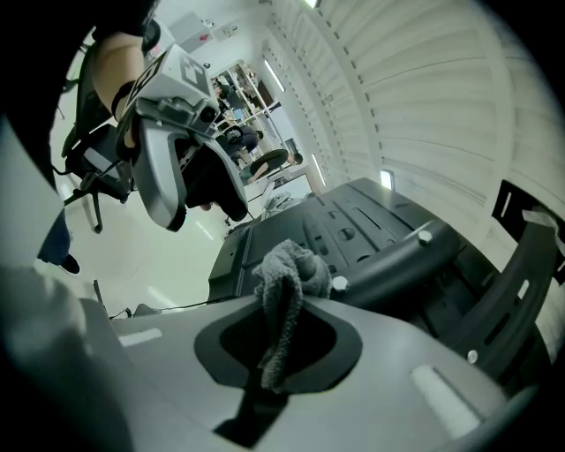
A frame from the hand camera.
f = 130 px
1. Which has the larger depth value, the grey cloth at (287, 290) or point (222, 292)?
Point (222, 292).
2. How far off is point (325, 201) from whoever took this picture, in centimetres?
49.4 cm.
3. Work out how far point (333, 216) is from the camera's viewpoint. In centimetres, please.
26.2 cm.
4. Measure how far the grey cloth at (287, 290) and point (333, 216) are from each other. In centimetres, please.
21.4 cm.
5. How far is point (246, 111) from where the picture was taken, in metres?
3.542 m.
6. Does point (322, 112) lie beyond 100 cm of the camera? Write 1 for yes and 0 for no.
1
